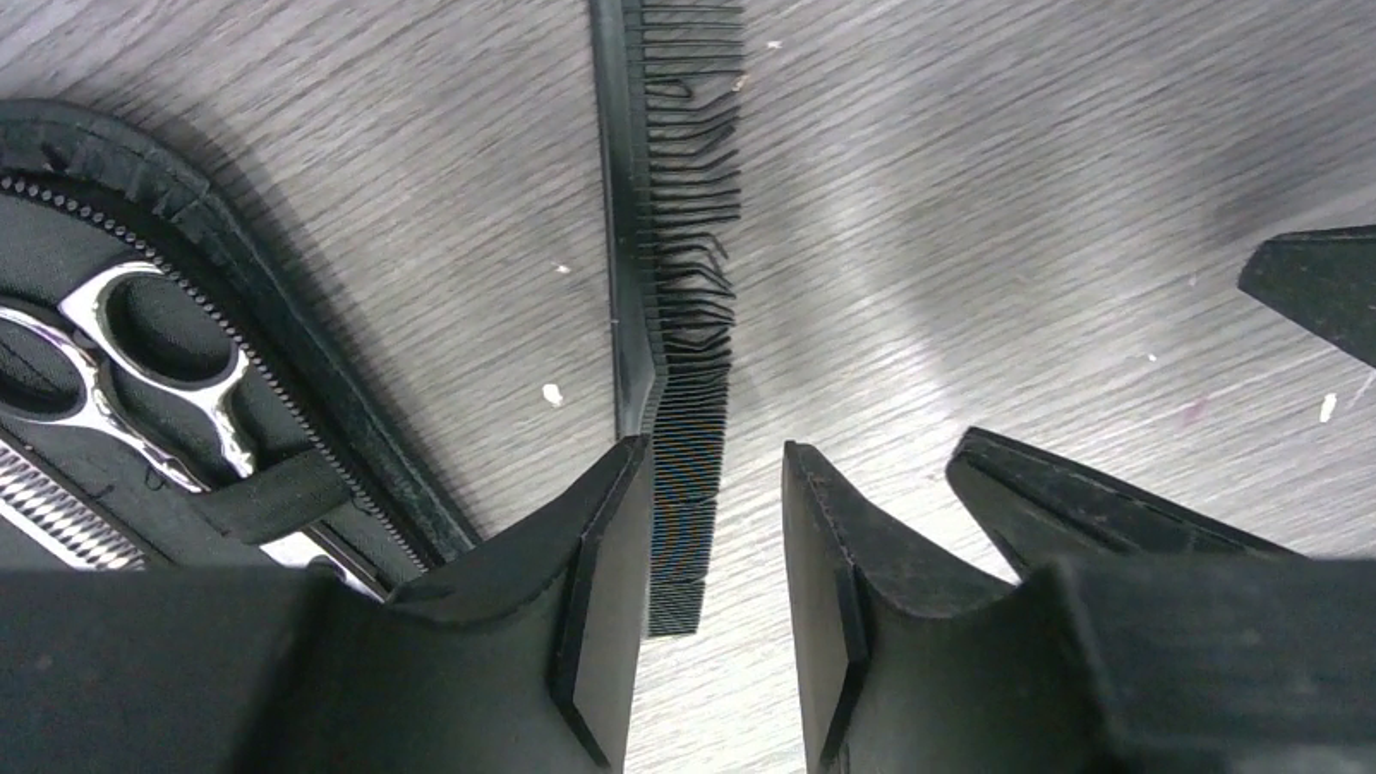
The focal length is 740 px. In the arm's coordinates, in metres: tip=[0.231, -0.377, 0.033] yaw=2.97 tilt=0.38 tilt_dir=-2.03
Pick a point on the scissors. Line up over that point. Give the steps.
Scissors: pixel (93, 414)
Going straight down, the gripper lands at: (704, 413)
Gap right in the picture ~ -0.115 m
Gap up in the picture ~ 0.014 m
Picture right, in the arm's axes = (cos(yaw), sin(yaw)) = (cos(2.97), sin(2.97)) = (-0.985, 0.171)
Picture up, in the arm's axes = (-sin(yaw), cos(yaw)) = (-0.171, -0.985)
Move = gap right * picture right + gap up * picture up = -0.115 * (-0.985, 0.171) + 0.014 * (-0.171, -0.985) = (0.111, -0.033) m
Target = tip + move = (0.231, -0.377) + (0.111, -0.033) = (0.342, -0.410) m
Distance to move = sqrt(0.111**2 + (-0.033)**2) = 0.116 m
Lined up before the move (within 0.02 m)? 0.116 >= 0.02, so no
